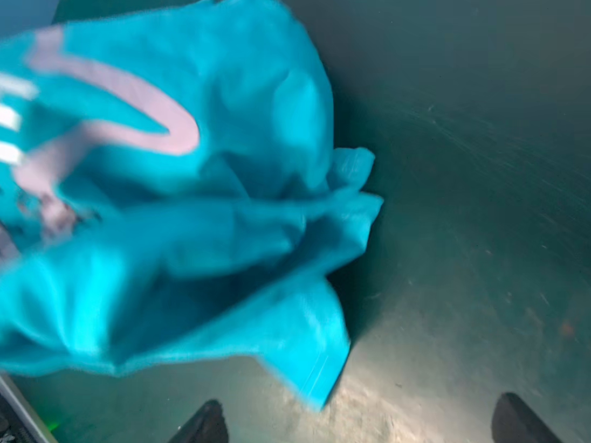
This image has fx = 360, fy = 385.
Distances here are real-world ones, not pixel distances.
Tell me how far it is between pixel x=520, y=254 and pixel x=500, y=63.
about 0.112 m
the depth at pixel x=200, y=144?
about 0.191 m
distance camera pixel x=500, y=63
about 0.209 m
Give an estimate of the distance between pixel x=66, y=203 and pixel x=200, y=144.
about 0.061 m
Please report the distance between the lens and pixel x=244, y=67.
about 0.211 m
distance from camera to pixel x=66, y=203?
about 0.174 m
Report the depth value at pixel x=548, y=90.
about 0.192 m
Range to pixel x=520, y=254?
about 0.190 m
